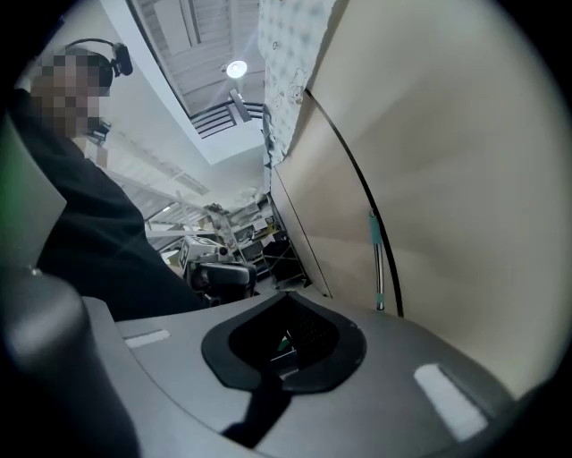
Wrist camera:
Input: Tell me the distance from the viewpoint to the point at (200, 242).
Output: Roughly 9.7 in from the viewpoint.
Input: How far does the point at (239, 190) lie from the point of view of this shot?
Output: The depth is 121.1 in.
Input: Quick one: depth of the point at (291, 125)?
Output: The camera is 19.8 in from the point at (291, 125).
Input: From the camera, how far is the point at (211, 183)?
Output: It's about 103.9 in away.
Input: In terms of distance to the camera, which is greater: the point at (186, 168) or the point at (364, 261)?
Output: The point at (186, 168) is further away.
